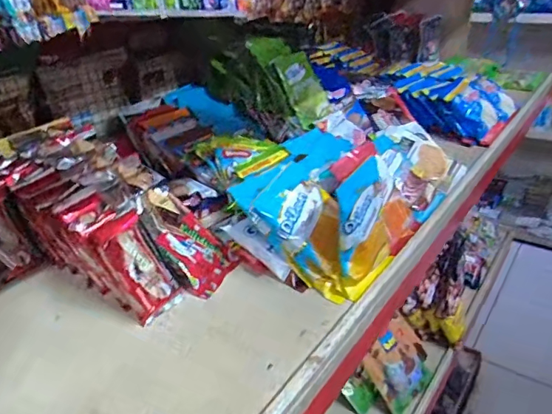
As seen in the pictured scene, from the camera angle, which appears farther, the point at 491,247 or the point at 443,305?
the point at 491,247

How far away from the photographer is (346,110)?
0.656 meters

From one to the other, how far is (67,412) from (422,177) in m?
0.421

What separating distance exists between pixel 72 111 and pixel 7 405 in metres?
0.387

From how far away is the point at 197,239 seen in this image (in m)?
0.428

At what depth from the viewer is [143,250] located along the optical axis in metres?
0.370

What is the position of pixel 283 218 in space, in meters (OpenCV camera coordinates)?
(0.006, 0.010, 0.390)

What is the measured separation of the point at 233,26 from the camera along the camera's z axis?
26.15 inches

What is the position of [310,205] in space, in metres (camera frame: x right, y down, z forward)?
(0.031, -0.001, 0.407)

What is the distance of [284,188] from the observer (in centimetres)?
40.6

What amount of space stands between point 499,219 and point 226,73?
1696 millimetres

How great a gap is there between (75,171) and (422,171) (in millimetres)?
385

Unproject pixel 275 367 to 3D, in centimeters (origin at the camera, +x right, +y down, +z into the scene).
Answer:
(-0.1, 11.5, 32.6)

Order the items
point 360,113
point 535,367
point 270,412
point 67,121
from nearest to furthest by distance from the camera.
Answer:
1. point 270,412
2. point 67,121
3. point 360,113
4. point 535,367

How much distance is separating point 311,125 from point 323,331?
31.7 cm

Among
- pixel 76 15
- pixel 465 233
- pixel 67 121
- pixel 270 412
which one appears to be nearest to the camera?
pixel 270 412

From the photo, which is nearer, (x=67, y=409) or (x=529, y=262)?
(x=67, y=409)

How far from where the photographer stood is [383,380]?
28.39 inches

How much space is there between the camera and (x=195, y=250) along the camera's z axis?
41.9 cm

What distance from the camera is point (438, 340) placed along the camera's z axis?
0.848 metres

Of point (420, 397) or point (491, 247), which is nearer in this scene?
point (420, 397)

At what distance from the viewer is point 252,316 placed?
37.6cm

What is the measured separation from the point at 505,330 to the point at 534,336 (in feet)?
0.286
